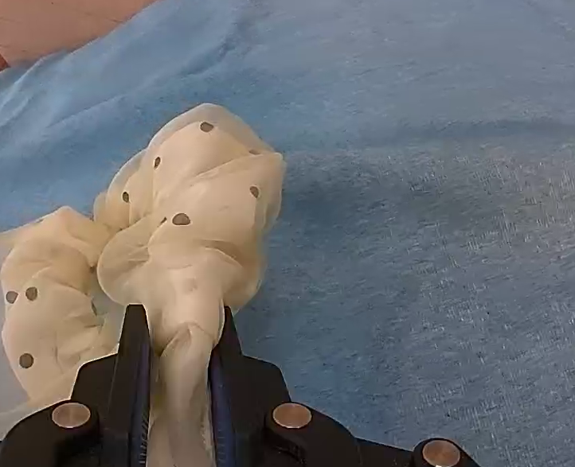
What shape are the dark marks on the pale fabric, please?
They are small and roundish.
Determine whether the surface at (159, 352) is located at a distance greater than 160 mm from the camera. Answer in JSON.
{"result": false}
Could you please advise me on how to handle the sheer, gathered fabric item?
Hold it gently and avoid tugging, so that the thin fabric doesn't snag or tear.
Estimate the camera's range to the surface at (208, 220). In mm, please. Answer in JSON.
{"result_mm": 119}
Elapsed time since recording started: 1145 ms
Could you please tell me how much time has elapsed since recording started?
1145 ms
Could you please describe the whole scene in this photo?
A sheer, cream-coloured piece of gathered fabric with dark spots sits between the black fingers of a gripper at the bottom of the view. Beneath and behind it is a blue cloth that fills most of the photo. A small tan or brownish area shows in the top left corner.
What's the distance to the surface at (24, 119) from the camera position in mm? Answer in JSON.
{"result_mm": 341}
Compute the depth of the cream polka-dot scrunchie at pixel (181, 201) in camera coordinates. In mm, please. Answer in JSON.
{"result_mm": 127}
